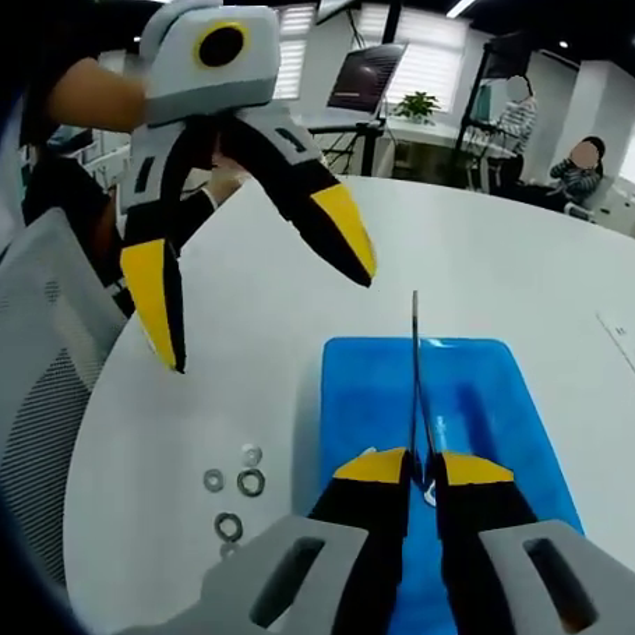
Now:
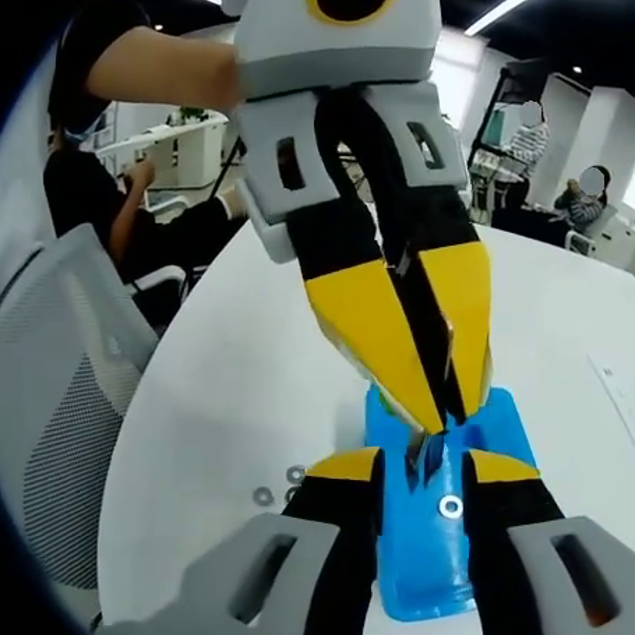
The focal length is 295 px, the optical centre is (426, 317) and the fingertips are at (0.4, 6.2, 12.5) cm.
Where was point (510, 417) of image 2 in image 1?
[510, 374]
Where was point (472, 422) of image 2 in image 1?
[462, 378]
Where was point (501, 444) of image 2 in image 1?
[503, 405]
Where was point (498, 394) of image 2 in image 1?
[494, 346]
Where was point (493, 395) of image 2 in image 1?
[487, 347]
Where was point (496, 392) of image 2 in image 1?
[490, 344]
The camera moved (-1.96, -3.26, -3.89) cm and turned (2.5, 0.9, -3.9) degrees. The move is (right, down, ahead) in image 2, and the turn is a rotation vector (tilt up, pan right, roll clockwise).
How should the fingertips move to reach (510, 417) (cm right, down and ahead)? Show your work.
In image 1: (510, 374)
Lens distortion: too large to triangulate
Depth by eye: about 22.9 cm
Right of the camera: about 7.0 cm
Down from the camera: about 8.3 cm
Offset = (right, down, depth) - fingertips = (7.0, 8.3, 22.9) - (0.4, 6.2, 12.5) = (6.6, 2.1, 10.4) cm
Between the fingers? no
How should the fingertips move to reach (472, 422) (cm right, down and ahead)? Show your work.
In image 1: (462, 378)
Lens distortion: too large to triangulate
Depth by eye: about 26.3 cm
Right of the camera: about 4.3 cm
Down from the camera: about 9.8 cm
Offset = (right, down, depth) - fingertips = (4.3, 9.8, 26.3) - (0.4, 6.2, 12.5) = (3.9, 3.6, 13.8) cm
Between the fingers? no
